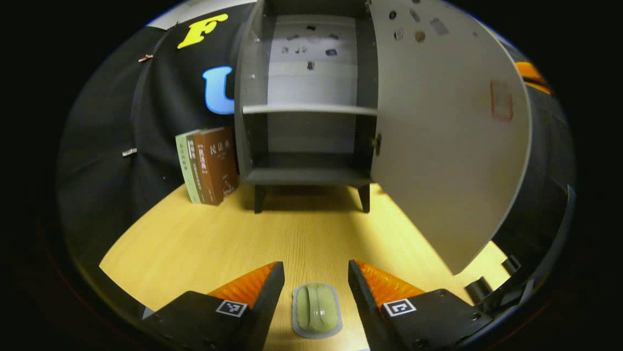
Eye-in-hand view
How far does the cabinet near 307,93 lie from the point of view of this shot? (Unit: millimeters)
621 mm from the camera.
How far does the yellow wooden table near 201,240 lie from the point of view of this shot? (Unit: millimeters)
355 mm from the camera.
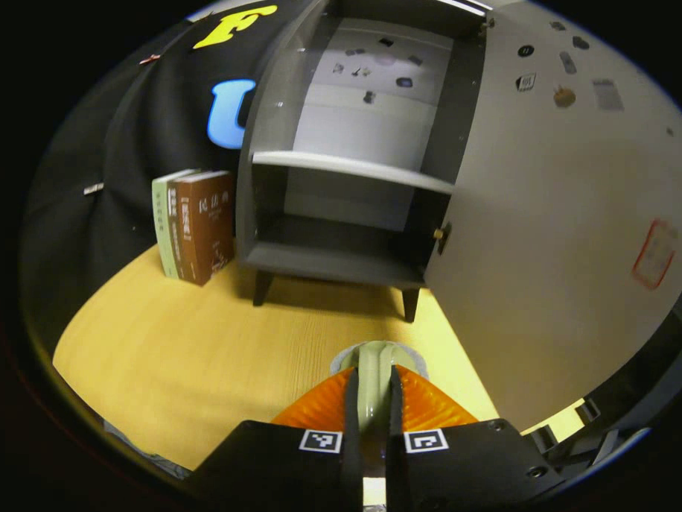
How far does the table near 196,361 lie from the point of view of this shot? (Unit: millimeters)
316 mm from the camera.
How far does pixel 400,185 lie from the point of view of this shot? (Unit: millimeters)
588 mm from the camera.
